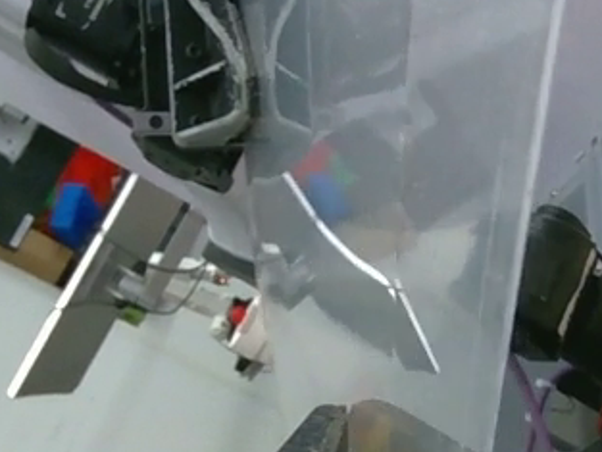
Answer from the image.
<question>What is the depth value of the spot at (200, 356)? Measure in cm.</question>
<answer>About 315.2 centimeters.</answer>
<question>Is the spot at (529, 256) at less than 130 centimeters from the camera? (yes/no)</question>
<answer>Yes.</answer>
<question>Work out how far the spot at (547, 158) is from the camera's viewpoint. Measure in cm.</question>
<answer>About 82.0 centimeters.</answer>
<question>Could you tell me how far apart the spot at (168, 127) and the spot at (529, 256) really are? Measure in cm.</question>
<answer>About 25.5 centimeters.</answer>
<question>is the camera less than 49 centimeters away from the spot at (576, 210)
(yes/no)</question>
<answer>No.</answer>
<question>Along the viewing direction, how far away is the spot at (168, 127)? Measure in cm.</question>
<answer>About 36.9 centimeters.</answer>
